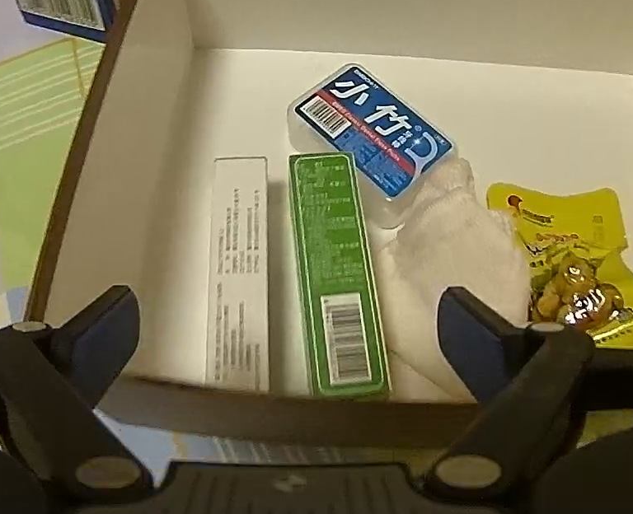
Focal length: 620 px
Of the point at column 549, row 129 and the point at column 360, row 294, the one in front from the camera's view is the point at column 360, row 294.
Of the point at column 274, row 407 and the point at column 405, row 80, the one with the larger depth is the point at column 405, row 80.
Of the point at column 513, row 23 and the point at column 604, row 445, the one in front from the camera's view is the point at column 604, row 445.
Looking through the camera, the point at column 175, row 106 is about 346 millimeters away.
